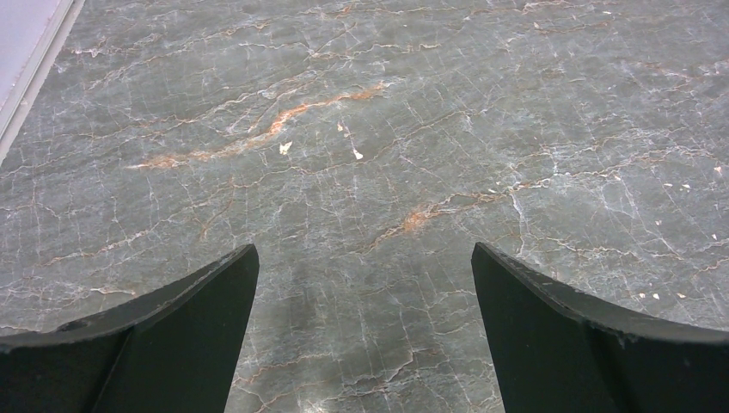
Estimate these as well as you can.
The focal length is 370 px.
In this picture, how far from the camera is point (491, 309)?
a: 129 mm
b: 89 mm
a
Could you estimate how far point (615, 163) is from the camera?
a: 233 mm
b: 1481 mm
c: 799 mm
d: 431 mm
a
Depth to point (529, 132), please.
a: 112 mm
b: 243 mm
b
